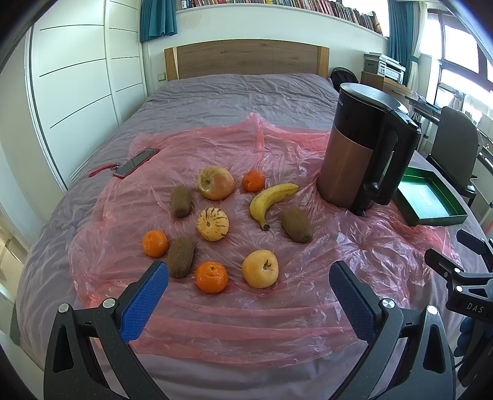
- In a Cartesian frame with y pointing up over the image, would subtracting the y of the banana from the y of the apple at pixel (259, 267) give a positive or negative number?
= negative
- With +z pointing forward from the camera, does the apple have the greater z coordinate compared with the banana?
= no
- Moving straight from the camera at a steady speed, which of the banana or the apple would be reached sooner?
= the apple
